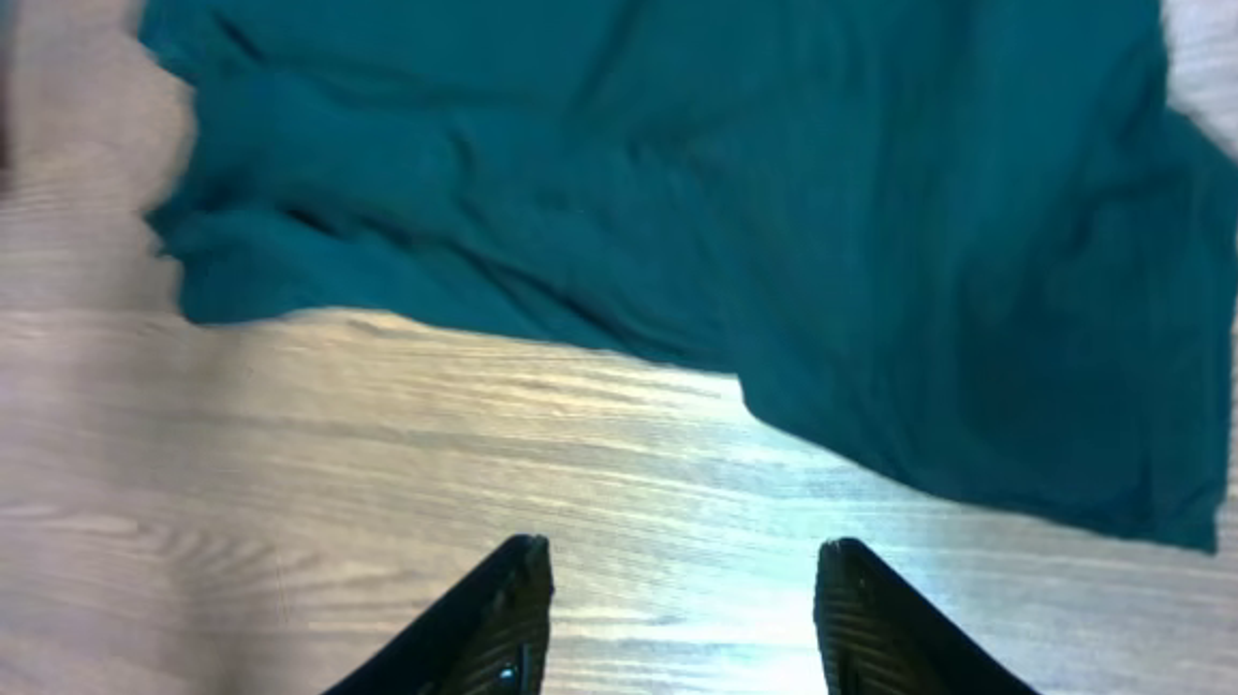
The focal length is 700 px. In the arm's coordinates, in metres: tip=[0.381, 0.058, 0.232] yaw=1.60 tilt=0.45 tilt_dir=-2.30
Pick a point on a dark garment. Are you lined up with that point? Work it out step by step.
Dark garment: at (803, 161)
Where the gripper would land: (857, 335)
Gap right in the picture ≈ -0.028 m
Gap up in the picture ≈ 0.079 m
Picture right, in the arm's axes = (cos(yaw), sin(yaw)) = (cos(1.60), sin(1.60)) = (-0.029, 1.000)
Picture up, in the arm's axes = (-sin(yaw), cos(yaw)) = (-1.000, -0.029)
Move = gap right × picture right + gap up × picture up = -0.028 × (-0.029, 1.000) + 0.079 × (-1.000, -0.029) = (-0.078, -0.030) m
Target = tip + move = (0.381, 0.058) + (-0.078, -0.030) = (0.303, 0.028) m
Distance to move = √((-0.078)² + (-0.030)²) = 0.084 m
Lined up (within 0.02 m)? 0.084 ≥ 0.02, so no
